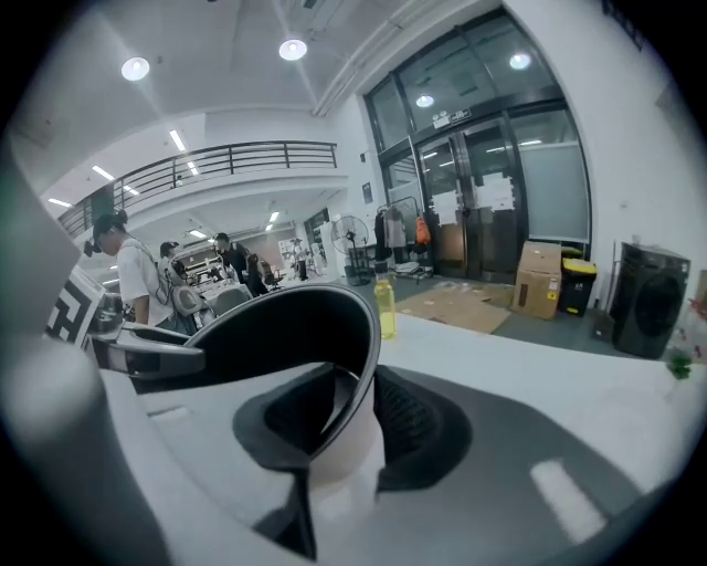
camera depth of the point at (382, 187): 325 centimetres
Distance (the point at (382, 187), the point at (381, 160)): 58 centimetres
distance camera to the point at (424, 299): 221 centimetres
